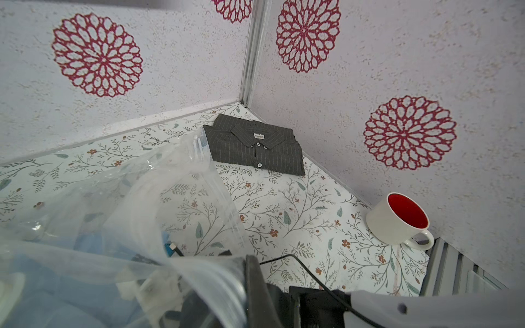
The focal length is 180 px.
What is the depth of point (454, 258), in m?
0.419
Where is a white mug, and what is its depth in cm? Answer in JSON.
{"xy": [398, 219], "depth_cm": 37.1}
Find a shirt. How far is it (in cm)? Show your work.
Position in the image: (254, 144)
Endpoints: (206, 135), (301, 152)
Size in pixels = sqrt((301 - 206)^2 + (152 - 135)^2) = 97 px
Real size ≈ 28.4 cm
Depth = focal length * real size / size in pixels = 180 * 28.4 / 97 = 52.7 cm
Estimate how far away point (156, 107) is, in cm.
57.0
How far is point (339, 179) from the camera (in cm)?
60.7
